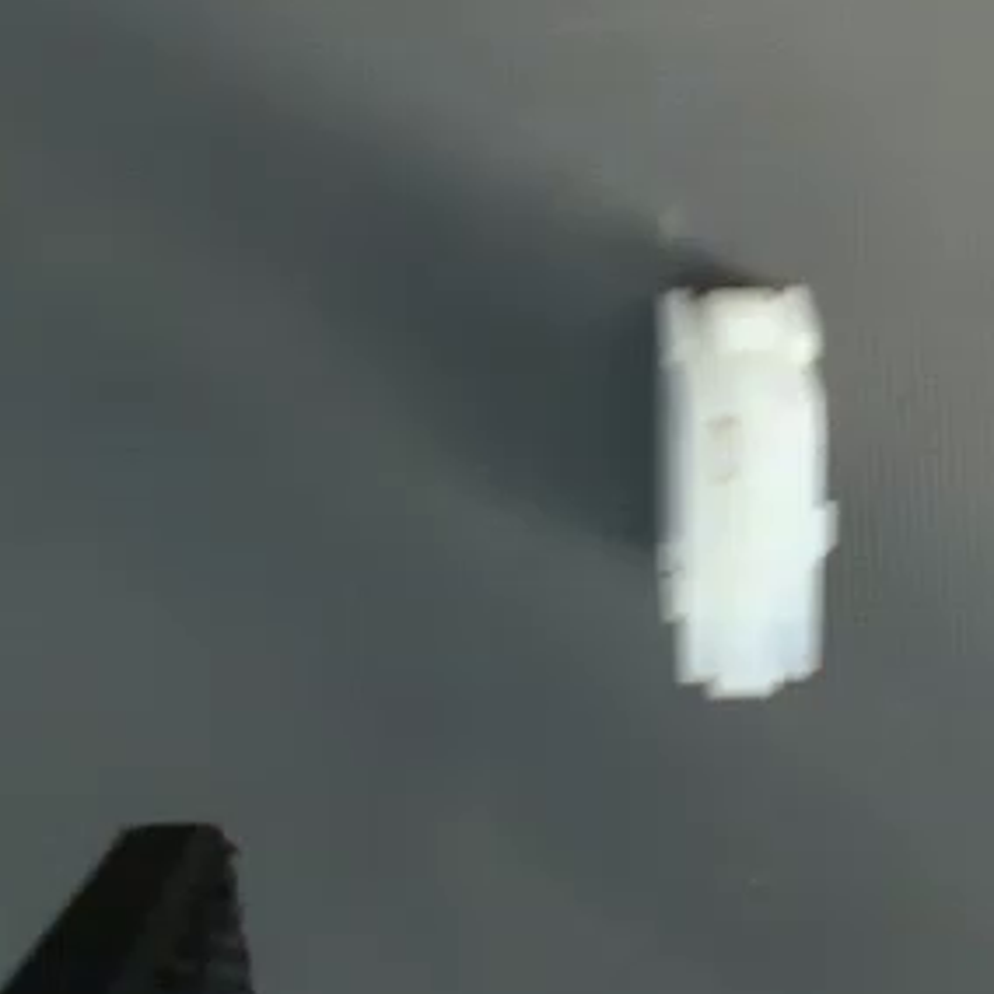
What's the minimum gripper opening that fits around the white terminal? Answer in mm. 13
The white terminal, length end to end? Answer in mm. 31
